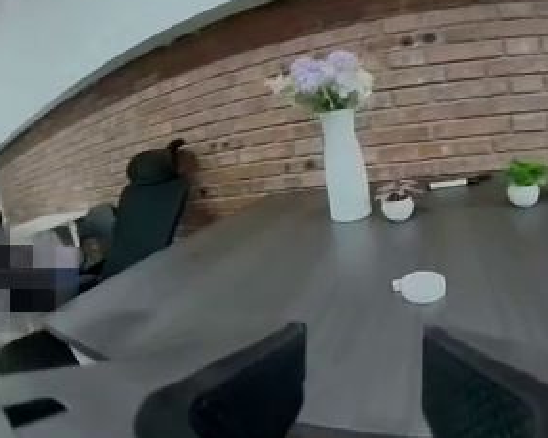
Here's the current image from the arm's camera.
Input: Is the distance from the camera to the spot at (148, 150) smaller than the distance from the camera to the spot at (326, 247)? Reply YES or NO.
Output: NO.
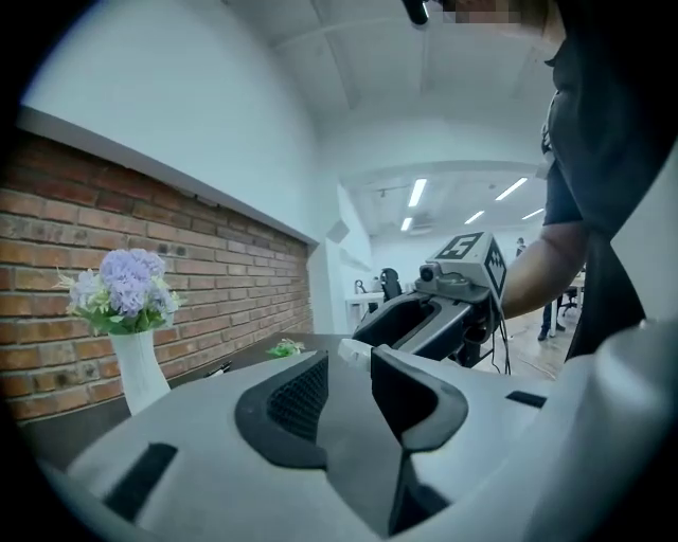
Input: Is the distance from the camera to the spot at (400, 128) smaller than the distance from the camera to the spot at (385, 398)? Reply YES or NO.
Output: NO.
